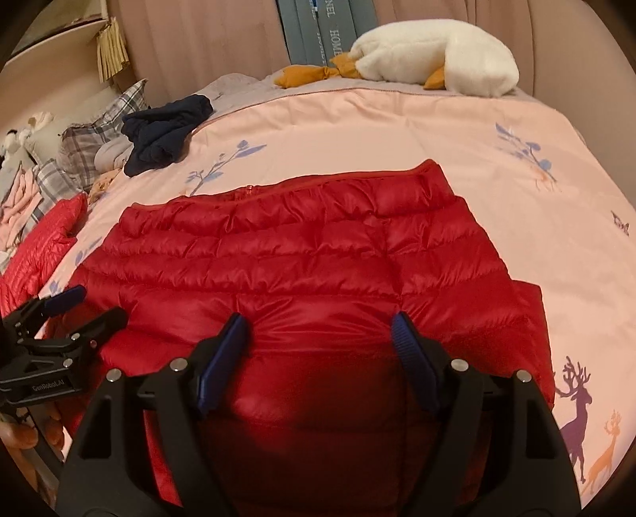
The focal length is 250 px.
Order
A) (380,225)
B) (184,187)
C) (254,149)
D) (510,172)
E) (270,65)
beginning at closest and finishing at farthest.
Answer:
(380,225), (510,172), (184,187), (254,149), (270,65)

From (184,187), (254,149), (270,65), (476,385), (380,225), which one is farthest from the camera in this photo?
(270,65)

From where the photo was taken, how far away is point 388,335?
106 mm

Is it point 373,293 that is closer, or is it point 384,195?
point 373,293

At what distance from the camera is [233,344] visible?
0.307 ft

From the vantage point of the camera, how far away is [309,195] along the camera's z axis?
16.7 cm

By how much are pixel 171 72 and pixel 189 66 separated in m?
0.136

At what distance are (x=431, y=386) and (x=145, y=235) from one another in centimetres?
24.0

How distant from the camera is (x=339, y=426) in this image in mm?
81

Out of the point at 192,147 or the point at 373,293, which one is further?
the point at 192,147

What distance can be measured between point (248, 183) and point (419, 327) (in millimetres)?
316

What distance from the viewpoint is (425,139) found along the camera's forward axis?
1.147ft

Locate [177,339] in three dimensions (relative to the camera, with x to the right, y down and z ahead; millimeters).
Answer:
(-80, 49, 116)

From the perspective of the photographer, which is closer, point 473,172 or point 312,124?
point 473,172

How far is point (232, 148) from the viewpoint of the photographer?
1.581 ft

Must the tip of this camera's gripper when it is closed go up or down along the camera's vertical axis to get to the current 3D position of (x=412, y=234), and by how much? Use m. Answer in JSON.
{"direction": "up", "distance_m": 0.048}

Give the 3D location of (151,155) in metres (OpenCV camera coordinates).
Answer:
(-0.441, -0.257, 0.497)

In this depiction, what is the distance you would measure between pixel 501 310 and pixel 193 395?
0.438ft

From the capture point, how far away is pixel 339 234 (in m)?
0.146

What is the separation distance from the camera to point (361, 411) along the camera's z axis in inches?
3.31

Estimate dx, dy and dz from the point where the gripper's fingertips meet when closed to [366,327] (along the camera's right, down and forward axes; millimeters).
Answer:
(21, -2, -21)

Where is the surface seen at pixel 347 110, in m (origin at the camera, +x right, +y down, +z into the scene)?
(0.060, -0.295, 0.442)

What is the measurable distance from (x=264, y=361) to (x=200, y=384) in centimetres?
4.1

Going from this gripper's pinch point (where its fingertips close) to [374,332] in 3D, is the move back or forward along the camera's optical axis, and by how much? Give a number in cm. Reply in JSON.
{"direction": "back", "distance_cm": 2.2}

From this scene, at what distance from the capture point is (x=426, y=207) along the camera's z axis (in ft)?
0.520

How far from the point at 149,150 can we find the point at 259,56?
861mm

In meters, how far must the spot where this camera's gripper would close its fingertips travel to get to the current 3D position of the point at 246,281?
0.046
